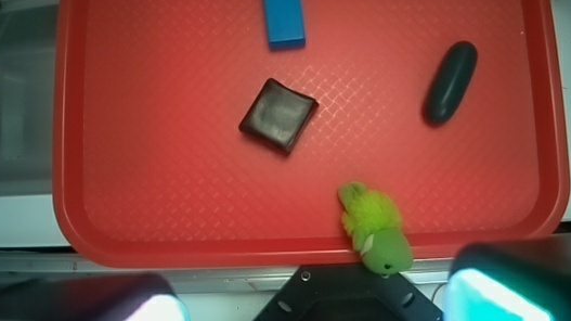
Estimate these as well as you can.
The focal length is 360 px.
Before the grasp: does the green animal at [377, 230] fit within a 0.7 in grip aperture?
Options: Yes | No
No
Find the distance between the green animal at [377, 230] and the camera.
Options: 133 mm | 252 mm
252 mm
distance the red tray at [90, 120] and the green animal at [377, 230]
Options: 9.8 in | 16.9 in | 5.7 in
9.8 in
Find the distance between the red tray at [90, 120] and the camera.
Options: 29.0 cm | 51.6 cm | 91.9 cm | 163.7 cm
29.0 cm
